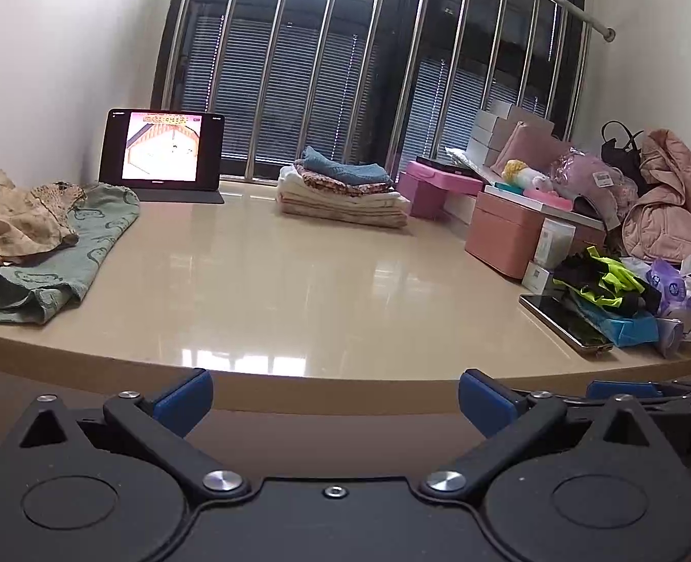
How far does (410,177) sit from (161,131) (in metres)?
0.65

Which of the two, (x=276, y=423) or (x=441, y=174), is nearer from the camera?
(x=276, y=423)

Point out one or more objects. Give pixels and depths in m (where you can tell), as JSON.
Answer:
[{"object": "phone", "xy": [566, 322], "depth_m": 0.470}, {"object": "pink quilted jacket", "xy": [678, 207]}, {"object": "lit tablet", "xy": [164, 156], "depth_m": 0.763}, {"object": "beige glossy table", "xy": [305, 274], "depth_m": 0.489}, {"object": "beige floral garment", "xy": [1, 228]}]

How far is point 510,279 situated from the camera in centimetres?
64.8

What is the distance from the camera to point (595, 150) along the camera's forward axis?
1.06 m

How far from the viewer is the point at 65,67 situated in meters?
0.48

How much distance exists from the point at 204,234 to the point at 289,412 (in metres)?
0.36

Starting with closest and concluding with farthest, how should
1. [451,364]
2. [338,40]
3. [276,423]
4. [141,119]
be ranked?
[276,423] < [451,364] < [141,119] < [338,40]

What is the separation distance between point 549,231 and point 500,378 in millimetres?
343

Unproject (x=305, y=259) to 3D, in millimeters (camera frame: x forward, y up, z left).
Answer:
(538, 31, 56)

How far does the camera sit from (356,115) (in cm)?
98.3

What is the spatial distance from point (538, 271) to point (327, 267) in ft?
1.18

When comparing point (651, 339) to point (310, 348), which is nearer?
point (310, 348)

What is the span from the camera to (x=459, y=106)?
103.3cm

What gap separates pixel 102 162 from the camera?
2.293 feet

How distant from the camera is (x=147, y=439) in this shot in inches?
2.72

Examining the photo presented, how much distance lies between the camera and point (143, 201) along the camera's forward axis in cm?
66.1

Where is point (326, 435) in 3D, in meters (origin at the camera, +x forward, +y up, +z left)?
(0.312, -0.134, 0.016)
